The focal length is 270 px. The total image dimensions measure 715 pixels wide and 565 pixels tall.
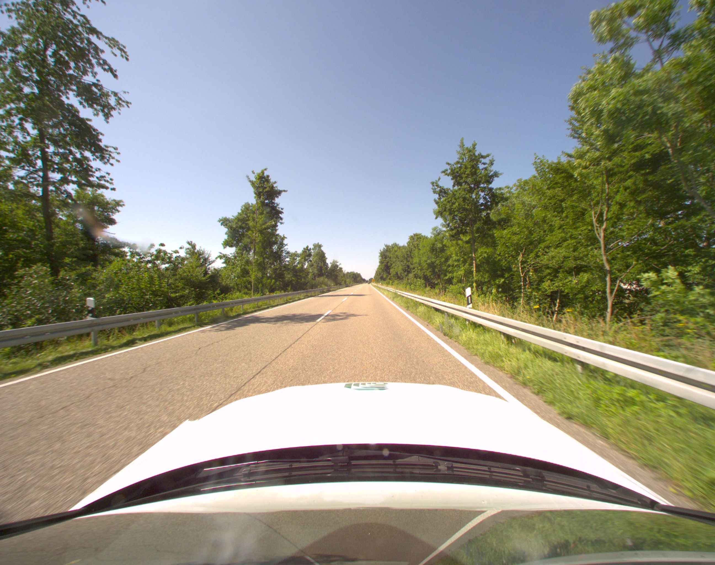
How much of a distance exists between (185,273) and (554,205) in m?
24.6

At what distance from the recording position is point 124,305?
40.6ft

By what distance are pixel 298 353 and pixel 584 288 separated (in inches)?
409

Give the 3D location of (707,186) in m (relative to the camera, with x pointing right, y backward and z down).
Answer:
(6.77, -5.25, -1.84)

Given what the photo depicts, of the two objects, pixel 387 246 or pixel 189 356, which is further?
pixel 387 246

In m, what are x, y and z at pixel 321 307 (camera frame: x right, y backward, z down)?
(-2.56, -16.71, 1.63)

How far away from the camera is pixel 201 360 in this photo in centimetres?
540

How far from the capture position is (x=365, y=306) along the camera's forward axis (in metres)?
16.8

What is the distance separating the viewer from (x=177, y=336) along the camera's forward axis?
26.0 feet

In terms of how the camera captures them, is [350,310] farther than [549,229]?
Yes

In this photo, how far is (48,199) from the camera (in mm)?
10720

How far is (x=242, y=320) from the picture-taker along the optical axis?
11.2 meters

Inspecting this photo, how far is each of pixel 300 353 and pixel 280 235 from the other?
52.2 m

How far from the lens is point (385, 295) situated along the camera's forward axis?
3007 centimetres

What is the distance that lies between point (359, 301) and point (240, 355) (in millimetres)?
15207

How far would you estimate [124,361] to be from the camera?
536 centimetres

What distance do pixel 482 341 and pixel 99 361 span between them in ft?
26.1

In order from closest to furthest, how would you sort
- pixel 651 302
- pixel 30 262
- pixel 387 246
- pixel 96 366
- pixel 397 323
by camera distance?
1. pixel 96 366
2. pixel 651 302
3. pixel 397 323
4. pixel 30 262
5. pixel 387 246

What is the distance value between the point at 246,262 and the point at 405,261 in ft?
78.2

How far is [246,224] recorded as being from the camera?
41.1 m

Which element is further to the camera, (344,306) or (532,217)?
(344,306)

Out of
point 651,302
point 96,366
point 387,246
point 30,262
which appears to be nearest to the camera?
point 96,366

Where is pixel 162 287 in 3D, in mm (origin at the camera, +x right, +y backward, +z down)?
(-10221, -13666, 354)
